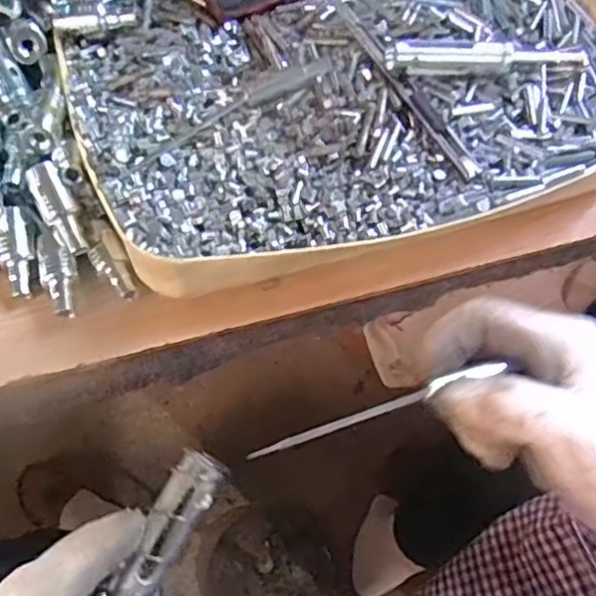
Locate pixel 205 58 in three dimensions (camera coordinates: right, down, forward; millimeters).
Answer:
(-56, -141, 397)

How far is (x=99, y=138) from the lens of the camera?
36.3cm

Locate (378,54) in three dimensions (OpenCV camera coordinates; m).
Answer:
(0.046, -0.140, 0.392)

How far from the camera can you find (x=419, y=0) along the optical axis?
439mm

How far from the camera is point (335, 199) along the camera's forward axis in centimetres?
35.8

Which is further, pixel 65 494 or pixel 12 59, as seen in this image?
pixel 65 494

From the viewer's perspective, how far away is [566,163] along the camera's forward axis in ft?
1.286

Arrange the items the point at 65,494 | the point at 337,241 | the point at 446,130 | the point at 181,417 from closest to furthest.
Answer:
the point at 337,241
the point at 446,130
the point at 65,494
the point at 181,417

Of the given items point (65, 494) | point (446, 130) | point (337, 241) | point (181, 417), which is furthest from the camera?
point (181, 417)

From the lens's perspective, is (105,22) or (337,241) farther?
(105,22)

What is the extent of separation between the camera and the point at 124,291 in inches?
14.11

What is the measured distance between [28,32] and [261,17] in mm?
144

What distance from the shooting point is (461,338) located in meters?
0.286

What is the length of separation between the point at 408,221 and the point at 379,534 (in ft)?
1.857

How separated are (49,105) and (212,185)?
0.357 ft

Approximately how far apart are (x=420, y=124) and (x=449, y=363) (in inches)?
6.37

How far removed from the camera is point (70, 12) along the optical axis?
401 mm

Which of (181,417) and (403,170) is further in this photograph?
(181,417)

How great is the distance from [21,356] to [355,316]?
0.193m

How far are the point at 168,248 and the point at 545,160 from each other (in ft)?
0.745

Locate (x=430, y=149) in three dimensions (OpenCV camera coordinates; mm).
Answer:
(76, -84, 385)

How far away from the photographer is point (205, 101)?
1.220 feet

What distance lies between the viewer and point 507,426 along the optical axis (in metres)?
0.252
